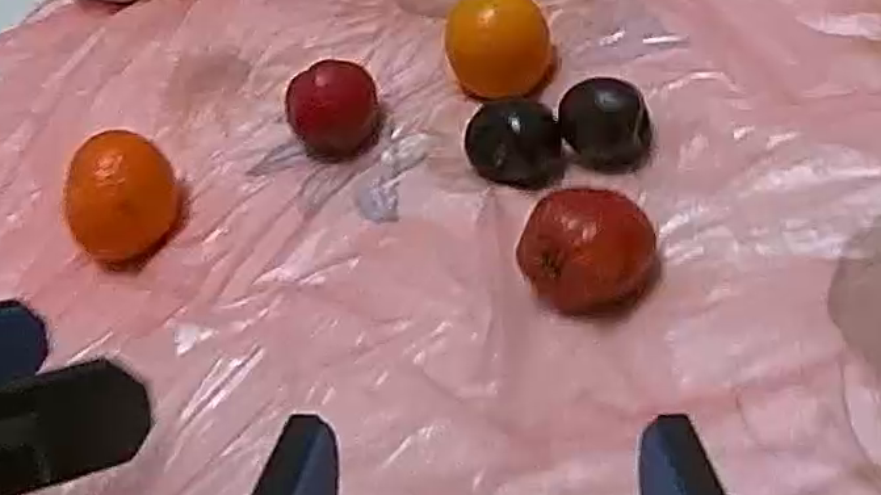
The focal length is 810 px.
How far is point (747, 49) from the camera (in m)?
0.255
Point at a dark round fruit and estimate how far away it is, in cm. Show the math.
Position in the image: (514, 139)
Edges: (465, 143), (561, 143)
Span in the image = 561 - 465 = 96 px
Physical span ~ 2.9 cm
Depth = focal length * physical span / span in the image = 810 * 2.9 / 96 = 24.5 cm
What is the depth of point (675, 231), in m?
0.208
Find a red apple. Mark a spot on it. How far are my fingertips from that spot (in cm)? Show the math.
Where the fingertips would meet: at (494, 446), depth ~ 12.9 cm
Red apple: at (331, 104), depth ~ 26.2 cm
Ahead = object depth - fingertip depth = 26.2 - 12.9 = 13.3 cm
Right of the fingertips ~ -5.3 cm
Down from the fingertips ~ -7.6 cm
Distance = sqrt(ahead**2 + right**2 + down**2) = sqrt(13.3**2 + (-5.3)**2 + (-7.6)**2) = 16.2 cm
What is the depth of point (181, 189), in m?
0.275
